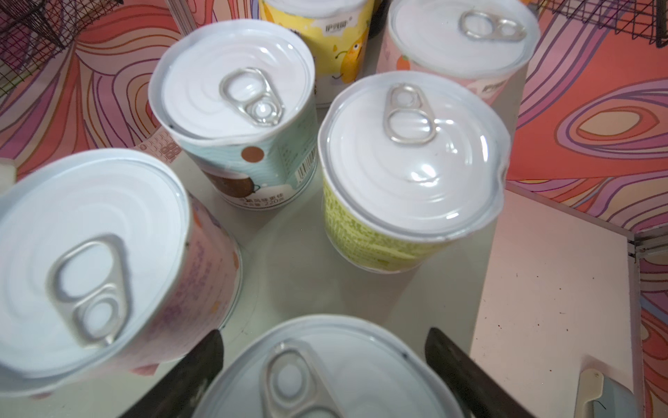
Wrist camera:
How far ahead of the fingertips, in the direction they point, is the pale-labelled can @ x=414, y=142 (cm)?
3.4 centimetres
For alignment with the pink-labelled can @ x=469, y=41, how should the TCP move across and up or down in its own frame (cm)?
Right by 7.8 centimetres, then up by 10.5 centimetres
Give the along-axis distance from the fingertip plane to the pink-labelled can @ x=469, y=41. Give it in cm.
8.0 centimetres
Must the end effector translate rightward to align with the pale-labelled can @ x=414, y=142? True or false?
True
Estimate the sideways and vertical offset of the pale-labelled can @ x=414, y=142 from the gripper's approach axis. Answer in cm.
Right by 3.9 centimetres, then up by 6.7 centimetres
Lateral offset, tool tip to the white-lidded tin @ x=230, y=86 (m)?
Left by 0.039 metres
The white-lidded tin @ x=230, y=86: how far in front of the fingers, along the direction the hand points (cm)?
5.8 centimetres
